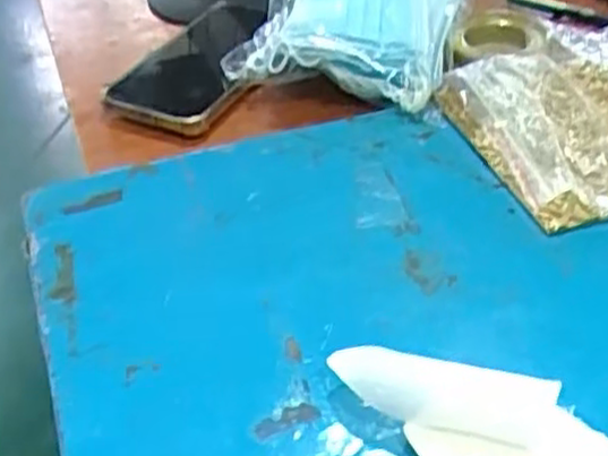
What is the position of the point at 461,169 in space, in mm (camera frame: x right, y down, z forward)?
(93, -35, 487)

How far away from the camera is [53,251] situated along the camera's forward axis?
1.468 ft

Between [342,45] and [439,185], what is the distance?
5.08 inches

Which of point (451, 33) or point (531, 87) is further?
point (451, 33)

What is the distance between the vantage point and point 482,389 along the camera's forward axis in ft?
1.07

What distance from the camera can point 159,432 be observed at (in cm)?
34.6

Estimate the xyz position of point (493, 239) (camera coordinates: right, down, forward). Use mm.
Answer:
(99, 6, 428)

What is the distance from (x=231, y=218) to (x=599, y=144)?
22.0 cm

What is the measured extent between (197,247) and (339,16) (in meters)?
0.20

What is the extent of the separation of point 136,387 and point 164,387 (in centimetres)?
1.3

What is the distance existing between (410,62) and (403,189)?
0.10 m

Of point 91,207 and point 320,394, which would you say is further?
point 91,207

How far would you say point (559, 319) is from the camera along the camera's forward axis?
37.9 cm

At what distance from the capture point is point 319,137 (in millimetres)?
520

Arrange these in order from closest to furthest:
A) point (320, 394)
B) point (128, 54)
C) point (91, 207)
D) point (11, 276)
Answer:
point (320, 394) → point (91, 207) → point (128, 54) → point (11, 276)

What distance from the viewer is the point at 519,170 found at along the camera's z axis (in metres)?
0.47

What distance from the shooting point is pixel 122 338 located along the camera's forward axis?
15.34 inches

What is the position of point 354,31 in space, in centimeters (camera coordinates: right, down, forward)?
(3.5, -13.2, 55.9)

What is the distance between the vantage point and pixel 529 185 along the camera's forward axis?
1.504ft

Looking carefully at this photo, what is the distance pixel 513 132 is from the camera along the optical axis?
481 mm

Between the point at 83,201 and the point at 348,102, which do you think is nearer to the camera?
the point at 83,201

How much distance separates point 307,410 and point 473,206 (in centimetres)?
16.5

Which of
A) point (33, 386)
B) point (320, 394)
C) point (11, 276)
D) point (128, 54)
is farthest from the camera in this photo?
point (11, 276)
